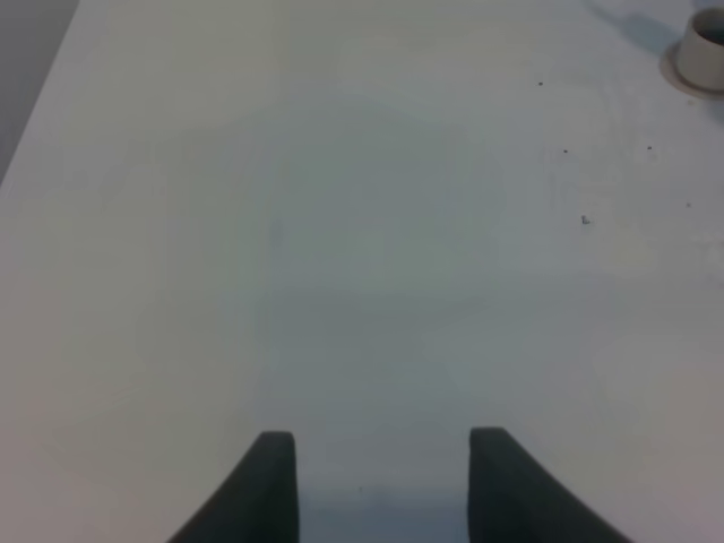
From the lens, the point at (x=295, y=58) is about 484 mm away.
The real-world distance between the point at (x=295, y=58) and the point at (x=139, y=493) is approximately 307 mm.
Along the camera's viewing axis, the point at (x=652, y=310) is 359 mm out.
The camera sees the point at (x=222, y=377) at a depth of 349 mm.
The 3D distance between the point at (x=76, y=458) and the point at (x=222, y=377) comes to 76 mm.
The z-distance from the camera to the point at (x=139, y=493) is 317 mm.
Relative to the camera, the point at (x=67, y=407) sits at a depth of 344 mm.
